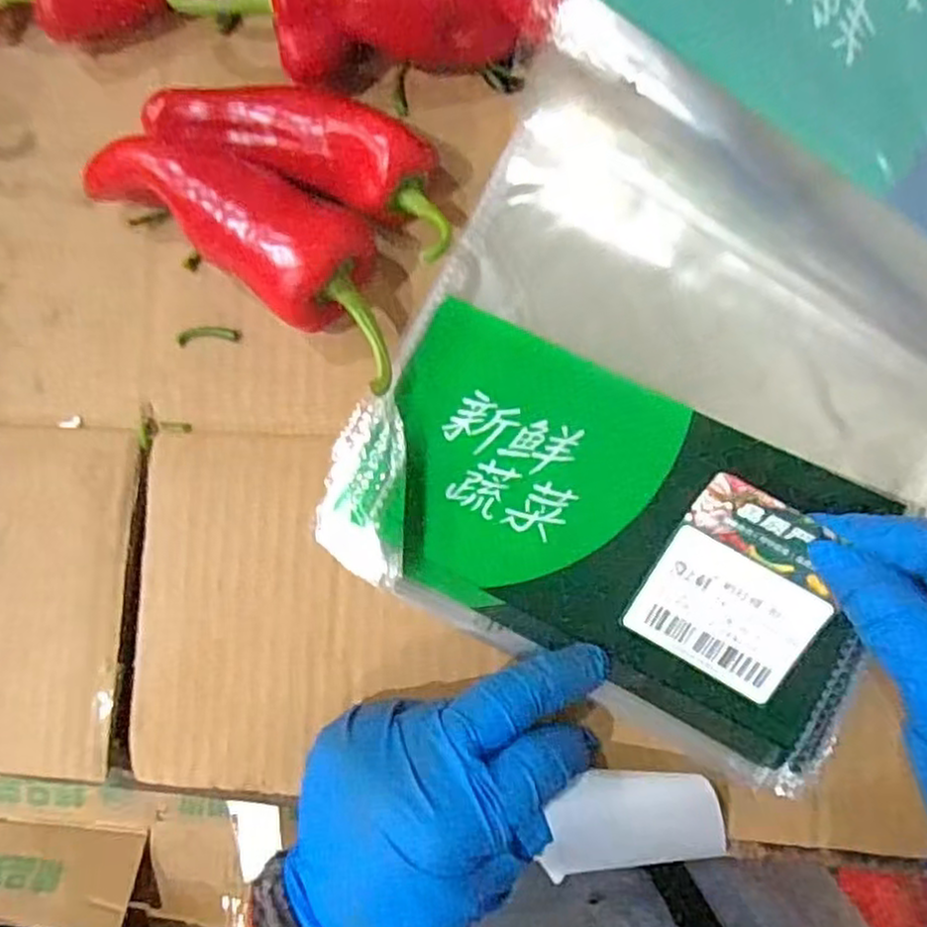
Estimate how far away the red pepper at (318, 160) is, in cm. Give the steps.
Edges: (148, 96), (452, 234)
True size: about 13.4 cm
Apparent size = sqrt((452 - 148)^2 + (234 - 96)^2) = 334 px
Focal length: about 720 px
Depth = focal length * true size / apparent size = 720 * 13.4 / 334 = 28.9 cm
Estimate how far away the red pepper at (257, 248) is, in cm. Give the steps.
Edges: (84, 166), (392, 378)
True size: about 14.8 cm
Apparent size = sqrt((392 - 84)^2 + (378 - 166)^2) = 374 px
Depth = focal length * true size / apparent size = 720 * 14.8 / 374 = 28.5 cm
